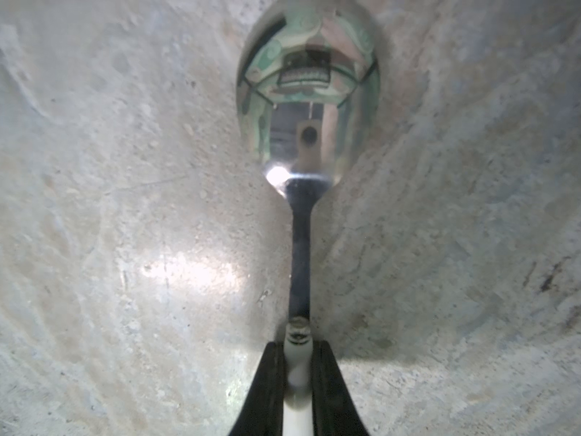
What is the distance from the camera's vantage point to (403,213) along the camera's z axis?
80 millimetres

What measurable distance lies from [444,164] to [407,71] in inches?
1.12

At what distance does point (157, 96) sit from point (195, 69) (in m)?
0.014

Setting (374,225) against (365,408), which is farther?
(365,408)

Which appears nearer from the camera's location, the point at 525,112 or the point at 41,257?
the point at 525,112

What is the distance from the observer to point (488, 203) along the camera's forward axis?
0.256ft

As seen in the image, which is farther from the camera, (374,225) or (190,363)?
(190,363)

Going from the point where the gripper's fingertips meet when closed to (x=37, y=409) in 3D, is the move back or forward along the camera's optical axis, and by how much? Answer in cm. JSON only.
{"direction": "forward", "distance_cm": 1.8}

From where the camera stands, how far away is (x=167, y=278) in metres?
0.091

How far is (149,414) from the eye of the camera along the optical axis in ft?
0.367

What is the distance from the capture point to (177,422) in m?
0.113

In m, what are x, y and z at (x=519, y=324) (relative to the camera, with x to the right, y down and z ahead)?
(0.085, 0.037, 0.090)

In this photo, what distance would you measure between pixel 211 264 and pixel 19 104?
2.95 inches

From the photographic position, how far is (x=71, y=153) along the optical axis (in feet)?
0.261

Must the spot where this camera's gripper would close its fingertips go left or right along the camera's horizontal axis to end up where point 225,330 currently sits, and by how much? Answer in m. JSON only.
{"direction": "left", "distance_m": 0.027}

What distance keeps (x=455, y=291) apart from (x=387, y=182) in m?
0.046

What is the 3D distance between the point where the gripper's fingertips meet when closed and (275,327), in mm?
12

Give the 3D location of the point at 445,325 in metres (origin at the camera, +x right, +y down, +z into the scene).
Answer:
(0.058, 0.037, 0.091)

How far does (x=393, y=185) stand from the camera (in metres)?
0.078

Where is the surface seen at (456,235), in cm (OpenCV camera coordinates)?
(5.6, 0.5, 8.2)

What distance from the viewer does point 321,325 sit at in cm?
9.4

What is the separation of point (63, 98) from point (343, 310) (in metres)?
0.113

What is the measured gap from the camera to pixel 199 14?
0.067m

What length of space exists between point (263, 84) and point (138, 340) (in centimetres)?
10.3

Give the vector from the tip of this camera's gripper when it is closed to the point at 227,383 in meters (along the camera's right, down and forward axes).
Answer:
(-0.028, 0.016, 0.009)
